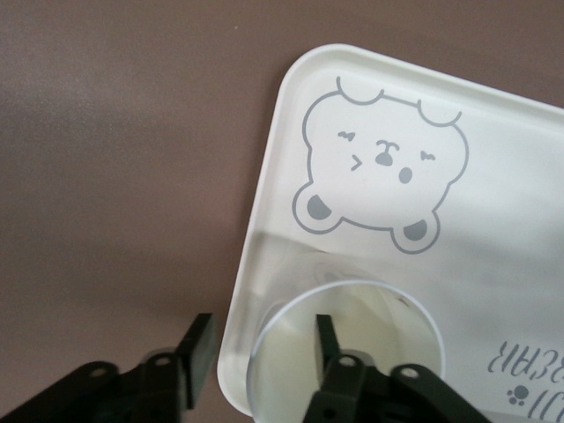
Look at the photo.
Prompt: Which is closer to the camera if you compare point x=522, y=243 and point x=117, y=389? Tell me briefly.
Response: For point x=522, y=243 versus point x=117, y=389, closer to the camera is point x=117, y=389.

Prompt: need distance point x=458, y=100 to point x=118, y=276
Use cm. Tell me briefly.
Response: The distance of point x=458, y=100 from point x=118, y=276 is about 22.4 cm.

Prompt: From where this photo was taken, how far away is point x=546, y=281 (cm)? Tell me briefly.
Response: Point x=546, y=281 appears at a camera distance of 22.4 cm.

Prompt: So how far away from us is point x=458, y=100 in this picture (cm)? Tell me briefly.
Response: In this image, the depth of point x=458, y=100 is roughly 19.9 cm.

